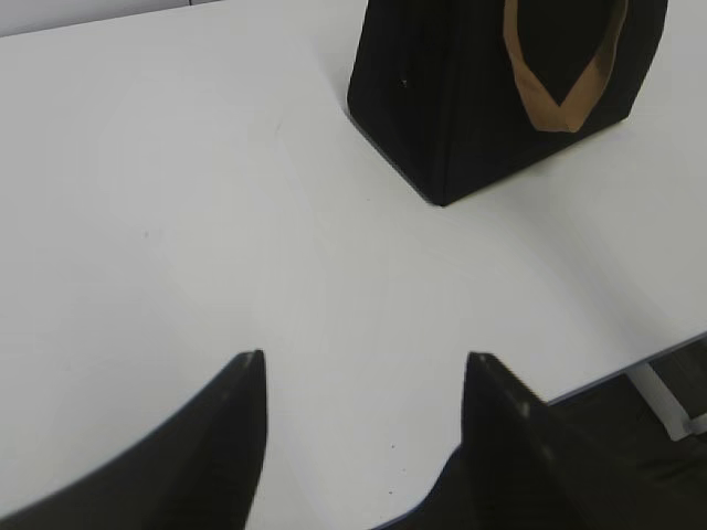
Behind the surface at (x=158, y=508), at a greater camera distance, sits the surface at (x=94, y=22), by 50.9 cm.
